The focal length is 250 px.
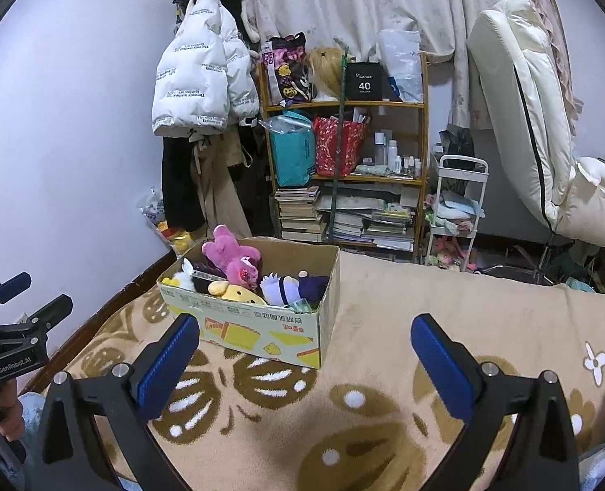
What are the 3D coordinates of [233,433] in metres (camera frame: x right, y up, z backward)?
(-0.085, -0.232, -0.240)

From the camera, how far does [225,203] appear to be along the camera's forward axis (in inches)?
45.41

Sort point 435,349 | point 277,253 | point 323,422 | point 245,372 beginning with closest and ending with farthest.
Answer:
point 435,349
point 323,422
point 245,372
point 277,253

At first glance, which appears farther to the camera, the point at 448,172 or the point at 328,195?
the point at 328,195

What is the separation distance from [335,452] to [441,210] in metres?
0.883

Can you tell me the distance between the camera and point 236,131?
1067mm

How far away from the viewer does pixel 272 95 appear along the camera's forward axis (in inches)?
37.19

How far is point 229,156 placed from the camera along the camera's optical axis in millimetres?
1084

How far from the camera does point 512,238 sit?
42.88 inches

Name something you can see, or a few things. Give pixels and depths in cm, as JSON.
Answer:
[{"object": "purple-haired doll", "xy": [290, 289], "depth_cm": 37.1}]

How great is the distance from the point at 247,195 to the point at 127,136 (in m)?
0.705

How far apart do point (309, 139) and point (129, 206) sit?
0.913m

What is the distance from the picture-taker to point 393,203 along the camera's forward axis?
3.615ft

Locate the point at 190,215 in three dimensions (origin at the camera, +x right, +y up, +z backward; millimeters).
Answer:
(-517, 138, -1084)

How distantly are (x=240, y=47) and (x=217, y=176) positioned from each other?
59.9 cm

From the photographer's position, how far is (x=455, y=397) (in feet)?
0.200

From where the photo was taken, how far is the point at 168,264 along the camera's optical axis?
131.3cm

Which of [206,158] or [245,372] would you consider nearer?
[245,372]
